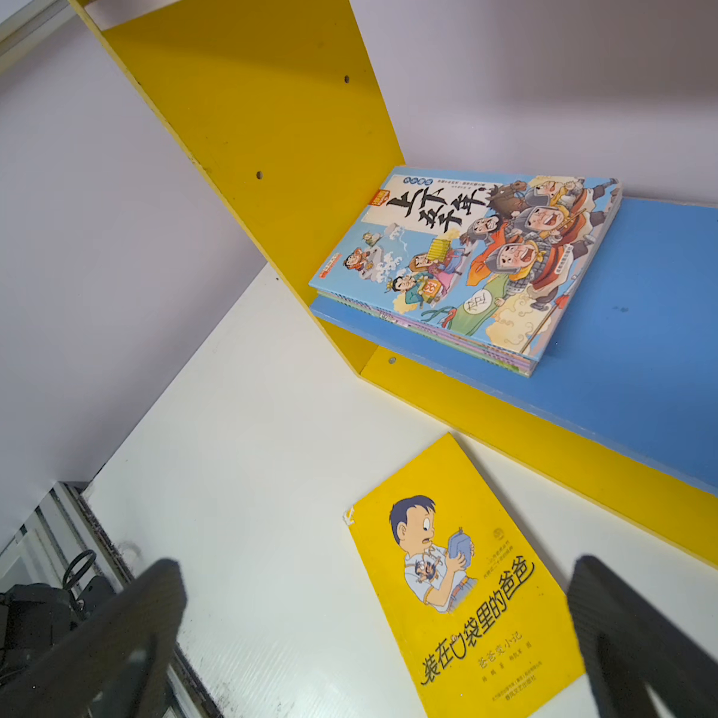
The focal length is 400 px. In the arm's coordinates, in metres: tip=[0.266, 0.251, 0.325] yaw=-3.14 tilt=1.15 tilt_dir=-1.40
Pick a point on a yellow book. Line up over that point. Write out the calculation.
Yellow book: pixel (484, 629)
Spot straight below the gripper: (509, 658)
Gap right in the picture ≈ -0.017 m
Gap up in the picture ≈ 0.018 m
Picture right, in the arm's axes = (cos(yaw), sin(yaw)) = (cos(-3.14), sin(-3.14)) = (-1.000, -0.002)
Picture up, in the arm's axes = (-sin(yaw), cos(yaw)) = (0.002, -1.000)
Move = gap right · picture right + gap up · picture up = -0.017 · (-1.000, -0.002) + 0.018 · (0.002, -1.000) = (0.017, -0.018) m
New position = tip + move = (0.266, 0.251) + (0.017, -0.018) = (0.283, 0.233) m
Length of the move = √(0.017² + (-0.018)²) = 0.025 m
Lined up to begin with (within 0.02 m)? 0.025 ≥ 0.02, so no
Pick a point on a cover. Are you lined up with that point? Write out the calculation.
Cover: pixel (464, 255)
Spot straight below the gripper: (509, 658)
Gap right in the picture ≈ 0.028 m (measured parallel to the ground, though from here the point appears left of the landing spot)
Gap up in the picture ≈ 0.259 m
Picture right, in the arm's axes = (cos(yaw), sin(yaw)) = (cos(-3.14), sin(-3.14)) = (-1.000, -0.002)
Picture up, in the arm's axes = (-sin(yaw), cos(yaw)) = (0.002, -1.000)
Move = gap right · picture right + gap up · picture up = 0.028 · (-1.000, -0.002) + 0.259 · (0.002, -1.000) = (-0.027, -0.259) m
New position = tip + move = (0.266, 0.251) + (-0.027, -0.259) = (0.239, -0.008) m
Length of the move = √((-0.027)² + (-0.259)²) = 0.260 m
Lined up (within 0.02 m)? 0.260 ≥ 0.02, so no
